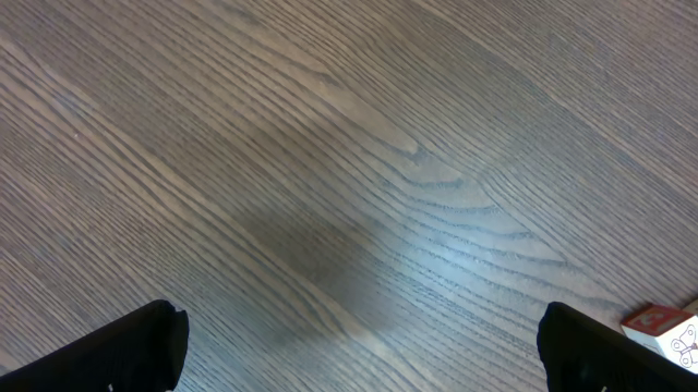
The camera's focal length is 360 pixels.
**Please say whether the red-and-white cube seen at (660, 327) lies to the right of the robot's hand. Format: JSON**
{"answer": true}

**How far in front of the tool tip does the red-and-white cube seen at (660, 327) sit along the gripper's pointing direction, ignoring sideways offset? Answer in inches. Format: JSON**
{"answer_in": 3.7}

